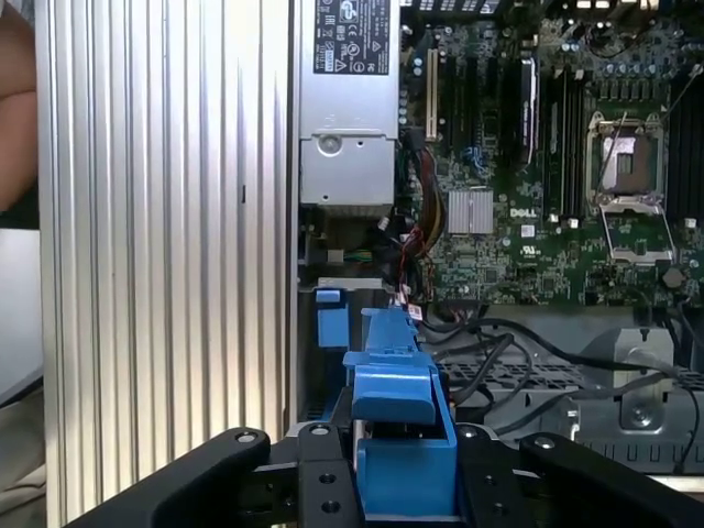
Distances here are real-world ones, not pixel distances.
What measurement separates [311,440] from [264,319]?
0.353 m

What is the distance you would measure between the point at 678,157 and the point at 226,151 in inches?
17.99

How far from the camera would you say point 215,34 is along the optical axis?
0.443 m

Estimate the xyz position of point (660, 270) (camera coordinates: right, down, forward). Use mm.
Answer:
(314, 0, 437)

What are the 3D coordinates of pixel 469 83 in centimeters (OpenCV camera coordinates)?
(11.7, -18.6, 43.0)

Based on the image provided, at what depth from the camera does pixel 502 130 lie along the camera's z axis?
42.4 centimetres

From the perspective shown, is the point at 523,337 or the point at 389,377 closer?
the point at 389,377

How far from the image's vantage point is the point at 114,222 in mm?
446

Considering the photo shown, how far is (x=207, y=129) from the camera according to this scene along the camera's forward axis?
0.446 meters

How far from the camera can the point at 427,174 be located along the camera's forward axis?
0.366 m

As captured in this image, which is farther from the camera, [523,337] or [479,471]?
[523,337]

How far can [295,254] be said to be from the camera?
0.285 meters

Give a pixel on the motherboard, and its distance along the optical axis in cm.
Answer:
(527,220), 43.7 cm

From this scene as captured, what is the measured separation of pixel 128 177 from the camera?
44.7 cm

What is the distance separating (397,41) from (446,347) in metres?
0.290

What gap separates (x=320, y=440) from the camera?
10.5 cm

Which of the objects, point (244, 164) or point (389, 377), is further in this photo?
point (244, 164)

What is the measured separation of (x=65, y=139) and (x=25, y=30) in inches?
5.24
